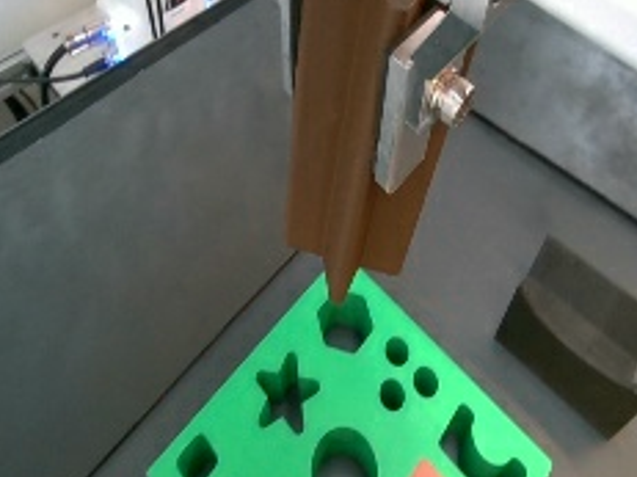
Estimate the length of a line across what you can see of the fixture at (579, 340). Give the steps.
Actual span: about 11.1 cm
Edges: (544, 379), (622, 293)
Span in the image = sqrt((622 - 544)^2 + (379 - 293)^2) = 116 px
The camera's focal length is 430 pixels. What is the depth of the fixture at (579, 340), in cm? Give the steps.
Distance = focal length * actual span / span in the image = 430 * 11.1 / 116 = 41.1 cm
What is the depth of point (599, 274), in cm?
44.9
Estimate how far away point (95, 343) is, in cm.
38.1
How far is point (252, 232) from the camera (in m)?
0.47
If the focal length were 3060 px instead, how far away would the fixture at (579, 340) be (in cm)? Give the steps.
Distance = focal length * actual span / span in the image = 3060 * 11.1 / 116 = 292.8 cm
